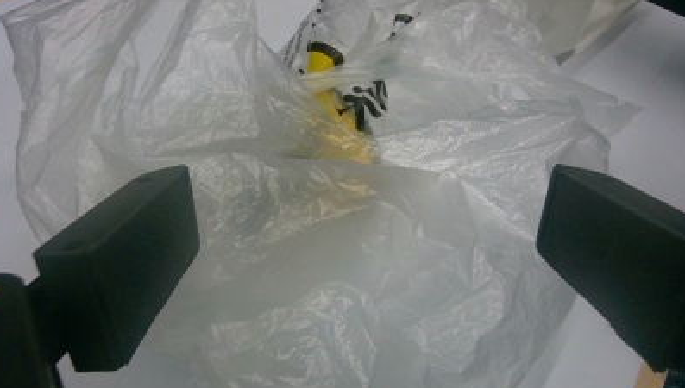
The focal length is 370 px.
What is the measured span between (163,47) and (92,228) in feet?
0.325

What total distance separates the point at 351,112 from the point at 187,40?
0.095 meters

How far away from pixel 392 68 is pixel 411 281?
153 mm

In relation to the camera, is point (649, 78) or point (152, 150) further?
point (649, 78)

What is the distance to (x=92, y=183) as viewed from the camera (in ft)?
0.347

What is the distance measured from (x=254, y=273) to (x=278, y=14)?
0.316 metres

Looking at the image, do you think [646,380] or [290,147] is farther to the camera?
[646,380]

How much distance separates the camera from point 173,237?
80 mm

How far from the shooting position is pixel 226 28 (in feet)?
0.470

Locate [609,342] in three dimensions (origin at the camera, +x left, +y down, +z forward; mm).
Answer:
(-153, 85, 213)

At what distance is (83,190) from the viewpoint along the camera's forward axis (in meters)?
0.105

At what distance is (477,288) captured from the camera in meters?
0.131

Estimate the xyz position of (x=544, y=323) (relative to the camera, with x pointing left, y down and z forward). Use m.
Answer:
(-0.081, 0.052, 0.150)

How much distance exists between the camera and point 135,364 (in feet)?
0.537

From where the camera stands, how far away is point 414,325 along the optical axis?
123 mm

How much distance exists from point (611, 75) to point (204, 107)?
43.7 centimetres

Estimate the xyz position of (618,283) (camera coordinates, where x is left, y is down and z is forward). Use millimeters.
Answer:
(-53, 17, 72)

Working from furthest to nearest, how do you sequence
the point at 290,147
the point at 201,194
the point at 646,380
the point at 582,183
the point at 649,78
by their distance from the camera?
the point at 649,78 > the point at 646,380 > the point at 290,147 > the point at 201,194 > the point at 582,183

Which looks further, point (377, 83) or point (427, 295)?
point (377, 83)

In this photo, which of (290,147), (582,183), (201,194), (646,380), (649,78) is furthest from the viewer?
(649,78)

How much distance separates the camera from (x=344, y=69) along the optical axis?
0.694ft

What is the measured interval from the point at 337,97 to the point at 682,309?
0.178 meters

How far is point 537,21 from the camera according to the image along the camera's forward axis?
1.114 ft
